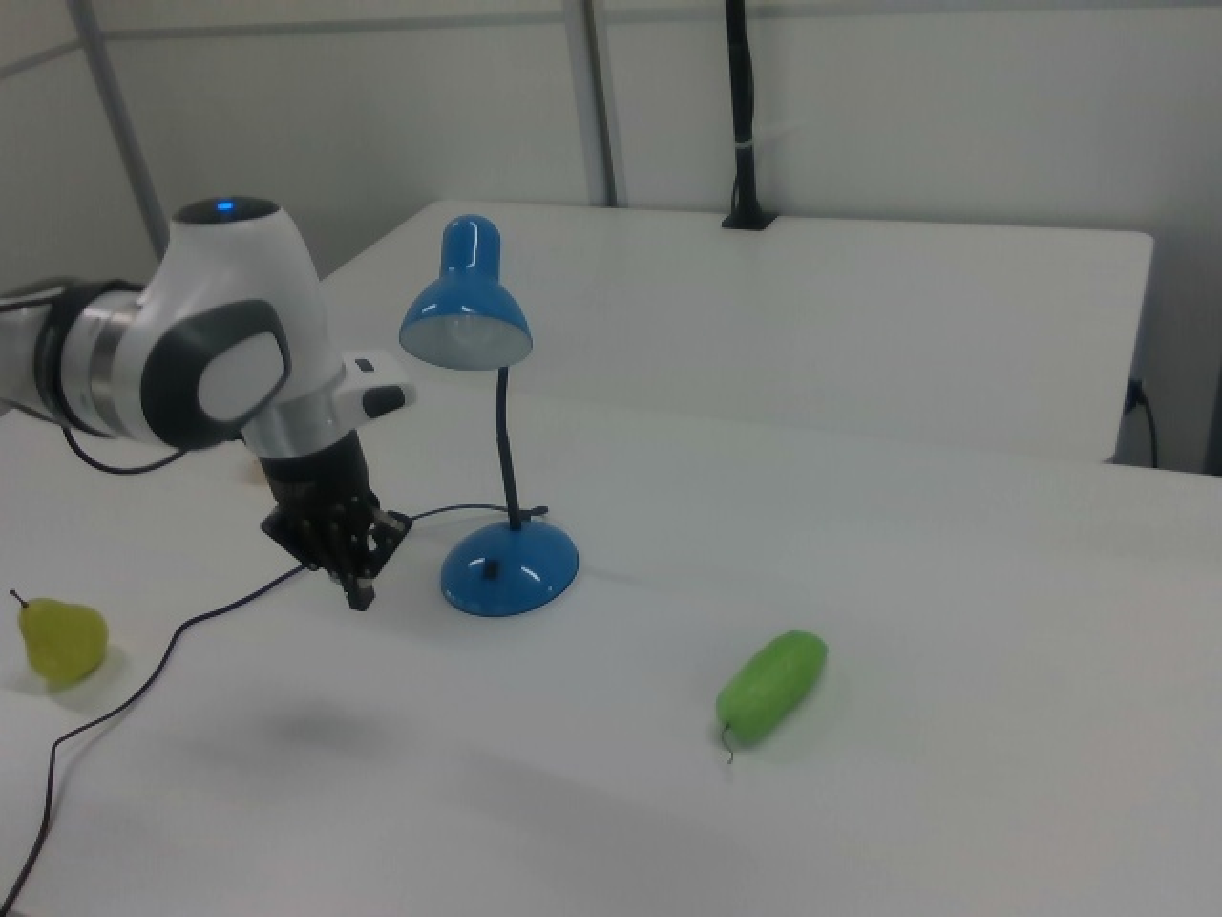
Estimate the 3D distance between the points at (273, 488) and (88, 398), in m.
0.17
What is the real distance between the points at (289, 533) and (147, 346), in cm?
27.1
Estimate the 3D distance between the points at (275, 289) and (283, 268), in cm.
1.5
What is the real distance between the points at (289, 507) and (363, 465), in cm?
6.4
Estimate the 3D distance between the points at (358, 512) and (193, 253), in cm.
24.5
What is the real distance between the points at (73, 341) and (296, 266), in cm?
14.8
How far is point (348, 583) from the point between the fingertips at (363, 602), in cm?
3.2
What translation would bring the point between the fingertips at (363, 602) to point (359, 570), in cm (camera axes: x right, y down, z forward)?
0.5, -3.1, -3.7
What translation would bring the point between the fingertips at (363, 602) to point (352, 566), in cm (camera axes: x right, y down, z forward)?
0.0, -3.5, -4.4
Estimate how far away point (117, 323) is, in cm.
72.3
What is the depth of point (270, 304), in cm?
76.8
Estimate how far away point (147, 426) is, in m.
0.72
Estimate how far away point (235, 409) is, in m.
0.74
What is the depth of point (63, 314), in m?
0.74
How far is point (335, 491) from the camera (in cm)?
87.2
